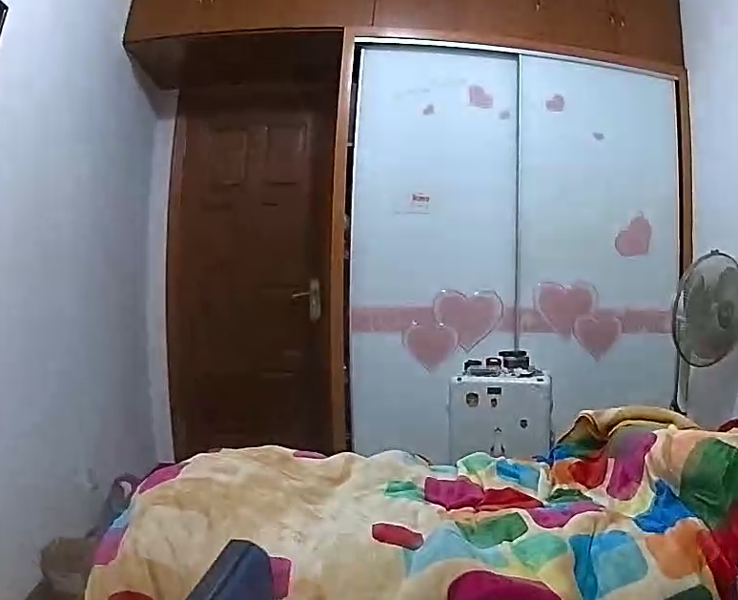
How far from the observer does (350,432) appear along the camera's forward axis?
233.1 centimetres

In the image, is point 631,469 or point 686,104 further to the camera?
point 686,104

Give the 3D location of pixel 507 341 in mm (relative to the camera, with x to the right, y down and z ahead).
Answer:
(562, 168, 2333)

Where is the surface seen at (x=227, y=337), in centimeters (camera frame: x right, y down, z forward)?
(-72.6, 17.1, 293.4)

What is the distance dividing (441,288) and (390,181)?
1.589ft

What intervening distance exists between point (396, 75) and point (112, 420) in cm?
187.2

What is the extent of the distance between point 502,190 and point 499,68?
55.4cm

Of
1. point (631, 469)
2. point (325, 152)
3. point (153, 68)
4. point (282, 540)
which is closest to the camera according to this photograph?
point (282, 540)

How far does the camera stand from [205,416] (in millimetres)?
2925

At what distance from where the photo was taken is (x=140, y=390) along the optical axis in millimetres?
2748

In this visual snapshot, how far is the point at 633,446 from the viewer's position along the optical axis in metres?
1.068

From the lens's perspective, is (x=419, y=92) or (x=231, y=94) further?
(x=231, y=94)

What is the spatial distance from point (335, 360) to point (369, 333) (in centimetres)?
17.6

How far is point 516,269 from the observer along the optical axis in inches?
92.24

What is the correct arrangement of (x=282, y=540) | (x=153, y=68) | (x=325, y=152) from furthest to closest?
1. (x=325, y=152)
2. (x=153, y=68)
3. (x=282, y=540)

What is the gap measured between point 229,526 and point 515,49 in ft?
7.251

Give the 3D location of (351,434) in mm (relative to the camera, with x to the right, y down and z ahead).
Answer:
(-79, 535, 2330)

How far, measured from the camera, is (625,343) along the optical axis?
232.2cm

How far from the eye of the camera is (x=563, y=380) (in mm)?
2318

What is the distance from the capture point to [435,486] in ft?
3.912

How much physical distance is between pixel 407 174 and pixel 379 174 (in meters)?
0.112

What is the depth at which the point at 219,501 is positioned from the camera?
0.893 metres

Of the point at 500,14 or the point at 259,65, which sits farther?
the point at 259,65
